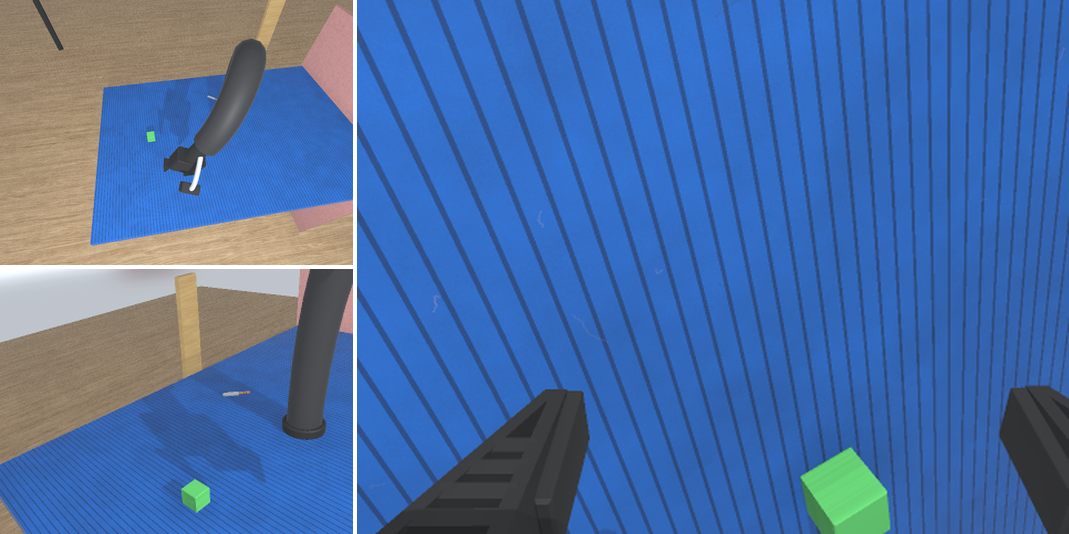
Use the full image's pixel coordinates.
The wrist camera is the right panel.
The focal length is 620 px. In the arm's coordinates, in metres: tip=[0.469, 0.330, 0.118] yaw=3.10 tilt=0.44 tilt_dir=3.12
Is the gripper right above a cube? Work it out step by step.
Cube: at (845, 502)
Going straight down, the gripper lands at: (580, 134)
Offset right in the image ≈ 0.109 m
Offset up in the image ≈ -0.213 m
Image right, in the arm's axes = (cos(yaw), sin(yaw)) = (cos(3.10), sin(3.10)) = (-0.999, 0.042)
Image up, in the arm's axes = (-sin(yaw), cos(yaw)) = (-0.042, -0.999)
Move = offset right × image right + offset up × image up = 0.109 × (-0.999, 0.042) + (-0.213) × (-0.042, -0.999) = (-0.100, 0.217) m
New position = tip + move = (0.469, 0.330) + (-0.100, 0.217) = (0.369, 0.547) m
Length of the move = √((-0.100)² + 0.217²) = 0.239 m
Lined up (within 0.02 m)? 0.239 ≥ 0.02, so no
